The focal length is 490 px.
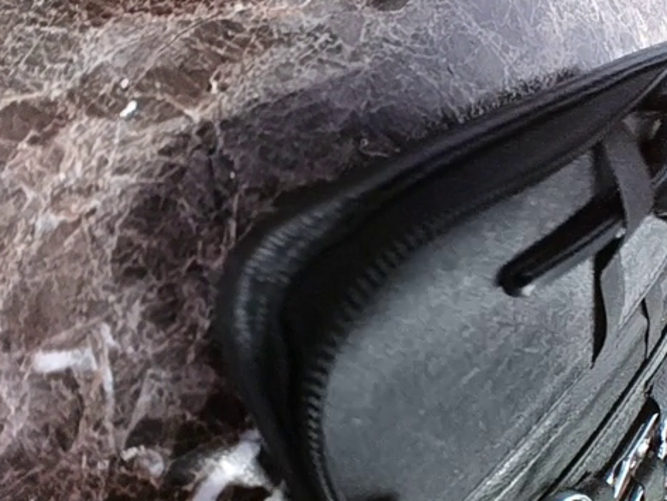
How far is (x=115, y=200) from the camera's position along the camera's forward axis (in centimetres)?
7.8

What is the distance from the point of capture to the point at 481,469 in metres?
0.112

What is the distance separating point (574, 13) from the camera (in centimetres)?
15.6

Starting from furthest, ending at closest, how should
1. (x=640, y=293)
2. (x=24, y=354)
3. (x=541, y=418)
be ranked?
(x=640, y=293) → (x=541, y=418) → (x=24, y=354)

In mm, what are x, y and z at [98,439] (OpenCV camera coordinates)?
(-42, 33, 75)

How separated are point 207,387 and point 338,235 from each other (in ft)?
0.123

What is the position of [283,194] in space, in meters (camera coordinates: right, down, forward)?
(-0.010, -0.011, 0.095)

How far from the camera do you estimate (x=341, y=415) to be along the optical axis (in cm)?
8.5

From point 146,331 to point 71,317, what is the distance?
14 millimetres

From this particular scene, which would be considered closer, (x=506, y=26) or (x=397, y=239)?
(x=397, y=239)

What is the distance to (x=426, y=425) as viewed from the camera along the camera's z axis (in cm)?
9.8

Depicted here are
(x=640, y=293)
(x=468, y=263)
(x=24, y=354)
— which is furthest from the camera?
(x=640, y=293)

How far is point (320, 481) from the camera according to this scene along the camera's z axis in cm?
8.3

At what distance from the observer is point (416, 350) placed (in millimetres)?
92

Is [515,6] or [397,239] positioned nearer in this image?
[397,239]

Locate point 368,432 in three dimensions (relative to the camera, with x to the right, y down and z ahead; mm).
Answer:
(7, 35, 89)

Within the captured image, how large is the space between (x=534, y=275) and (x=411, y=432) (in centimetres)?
4.2

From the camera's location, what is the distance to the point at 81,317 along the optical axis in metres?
0.075

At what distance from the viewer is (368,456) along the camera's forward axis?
0.090 m

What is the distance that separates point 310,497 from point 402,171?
65mm

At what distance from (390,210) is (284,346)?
0.030 m

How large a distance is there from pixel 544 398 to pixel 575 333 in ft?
0.069

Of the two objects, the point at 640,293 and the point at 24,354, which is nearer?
the point at 24,354
